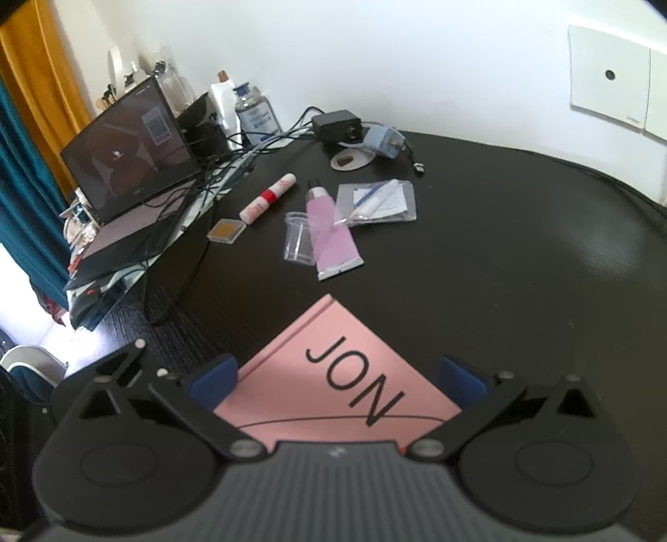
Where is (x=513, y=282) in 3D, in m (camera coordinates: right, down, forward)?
(0.127, -0.001, 0.193)

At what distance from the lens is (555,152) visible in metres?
0.25

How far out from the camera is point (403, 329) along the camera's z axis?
20.1 cm

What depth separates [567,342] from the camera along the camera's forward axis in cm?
15.2

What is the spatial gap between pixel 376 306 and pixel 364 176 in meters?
0.17

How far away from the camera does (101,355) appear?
0.972ft

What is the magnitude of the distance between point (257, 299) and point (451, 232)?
0.572ft

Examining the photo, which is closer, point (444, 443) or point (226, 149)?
point (444, 443)

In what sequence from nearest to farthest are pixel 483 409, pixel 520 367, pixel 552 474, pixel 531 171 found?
pixel 552 474 < pixel 483 409 < pixel 520 367 < pixel 531 171

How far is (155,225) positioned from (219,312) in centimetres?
31.6

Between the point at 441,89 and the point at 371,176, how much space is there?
15.1 cm

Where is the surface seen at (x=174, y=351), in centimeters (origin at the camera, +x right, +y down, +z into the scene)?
(-15.1, 6.3, 25.9)

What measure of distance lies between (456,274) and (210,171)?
538mm

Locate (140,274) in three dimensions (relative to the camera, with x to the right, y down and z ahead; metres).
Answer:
(-0.288, -0.015, 0.393)

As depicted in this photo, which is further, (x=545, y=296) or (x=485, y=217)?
(x=485, y=217)

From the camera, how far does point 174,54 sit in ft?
1.99

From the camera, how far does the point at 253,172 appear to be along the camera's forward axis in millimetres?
434

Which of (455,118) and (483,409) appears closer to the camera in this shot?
(483,409)

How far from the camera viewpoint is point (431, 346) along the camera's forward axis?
0.615 feet

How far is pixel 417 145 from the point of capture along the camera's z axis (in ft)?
1.11

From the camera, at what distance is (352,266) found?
24.8cm

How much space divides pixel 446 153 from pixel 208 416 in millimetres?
343

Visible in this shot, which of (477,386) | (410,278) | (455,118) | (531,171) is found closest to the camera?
(477,386)
